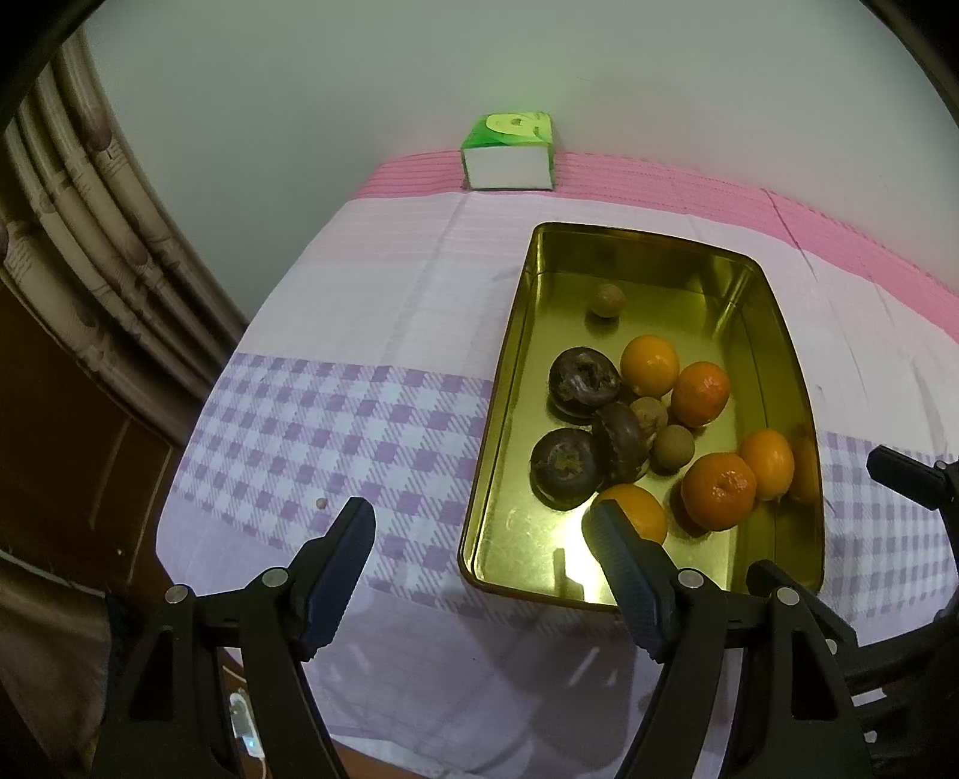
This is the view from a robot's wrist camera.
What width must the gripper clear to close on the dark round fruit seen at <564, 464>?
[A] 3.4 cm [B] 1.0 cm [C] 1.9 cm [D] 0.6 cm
[A] 3.4 cm
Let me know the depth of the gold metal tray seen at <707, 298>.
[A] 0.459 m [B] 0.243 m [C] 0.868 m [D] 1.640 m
[B] 0.243 m
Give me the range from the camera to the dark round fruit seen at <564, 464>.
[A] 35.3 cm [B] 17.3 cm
[B] 17.3 cm
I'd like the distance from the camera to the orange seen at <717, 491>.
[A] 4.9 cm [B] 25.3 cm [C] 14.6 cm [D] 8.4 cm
[C] 14.6 cm
